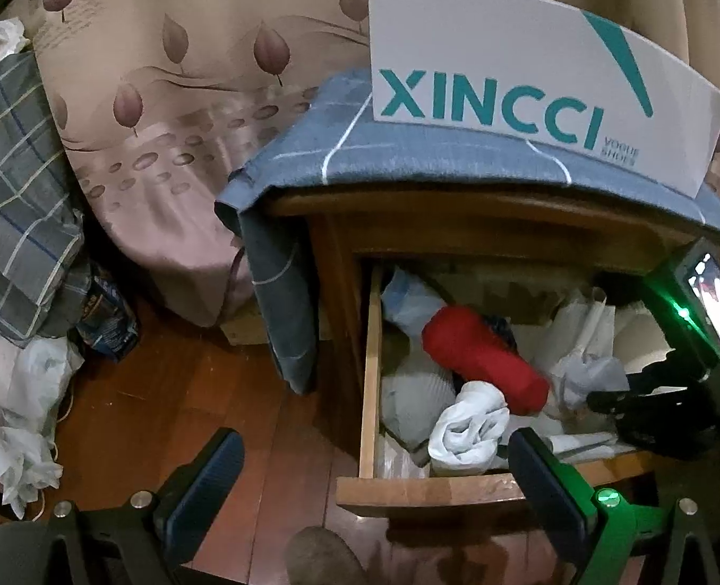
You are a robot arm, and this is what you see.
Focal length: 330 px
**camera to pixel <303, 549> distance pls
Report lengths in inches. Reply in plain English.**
Approximately 14.6 inches.

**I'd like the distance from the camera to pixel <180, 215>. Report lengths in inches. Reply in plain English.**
That's 20.4 inches.

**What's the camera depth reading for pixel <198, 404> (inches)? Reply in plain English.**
Pixel <198, 404> sits about 23.8 inches away.

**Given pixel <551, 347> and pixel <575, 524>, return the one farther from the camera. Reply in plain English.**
Pixel <551, 347>.

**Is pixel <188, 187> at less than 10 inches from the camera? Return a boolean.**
False

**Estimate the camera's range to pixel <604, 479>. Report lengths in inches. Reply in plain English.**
I'd estimate 5.1 inches.

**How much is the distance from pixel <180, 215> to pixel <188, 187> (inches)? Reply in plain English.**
Close to 2.1 inches.

